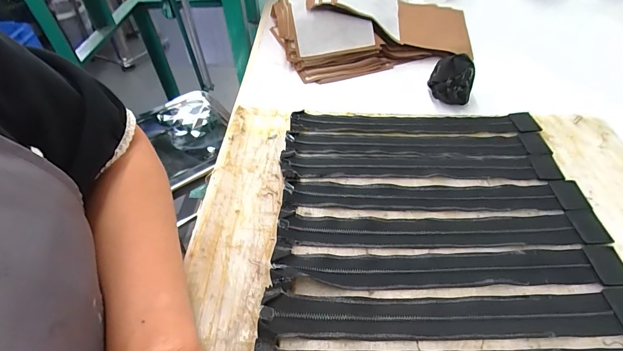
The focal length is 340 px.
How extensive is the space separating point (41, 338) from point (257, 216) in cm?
19.8

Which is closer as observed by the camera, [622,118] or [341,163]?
[341,163]

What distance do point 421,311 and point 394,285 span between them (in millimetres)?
28

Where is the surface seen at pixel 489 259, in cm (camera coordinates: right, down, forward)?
(15.5, 7.3, 29.8)

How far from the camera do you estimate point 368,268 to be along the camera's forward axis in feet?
0.963

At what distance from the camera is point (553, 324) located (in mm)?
260

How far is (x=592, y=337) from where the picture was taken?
0.833ft

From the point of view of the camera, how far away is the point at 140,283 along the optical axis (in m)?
0.227

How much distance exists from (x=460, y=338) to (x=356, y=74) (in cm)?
37.2

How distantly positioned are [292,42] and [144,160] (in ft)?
0.972

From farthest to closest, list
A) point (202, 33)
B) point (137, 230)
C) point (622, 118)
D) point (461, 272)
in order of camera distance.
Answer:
point (202, 33)
point (622, 118)
point (461, 272)
point (137, 230)

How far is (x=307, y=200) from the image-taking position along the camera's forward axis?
342mm

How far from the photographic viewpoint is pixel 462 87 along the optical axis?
0.421 meters

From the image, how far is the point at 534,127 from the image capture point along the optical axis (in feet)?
1.337

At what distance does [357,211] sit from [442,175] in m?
0.106

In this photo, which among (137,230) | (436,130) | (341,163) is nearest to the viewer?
(137,230)

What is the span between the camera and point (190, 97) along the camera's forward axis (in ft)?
2.940

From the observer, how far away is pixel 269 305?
0.857ft

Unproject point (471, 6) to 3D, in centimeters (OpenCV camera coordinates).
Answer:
(32.7, -34.5, 70.1)

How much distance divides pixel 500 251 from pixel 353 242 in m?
0.130

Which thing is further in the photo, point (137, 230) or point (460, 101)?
point (460, 101)

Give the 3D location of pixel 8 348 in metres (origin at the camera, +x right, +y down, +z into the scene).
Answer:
(-0.115, 0.065, 0.130)
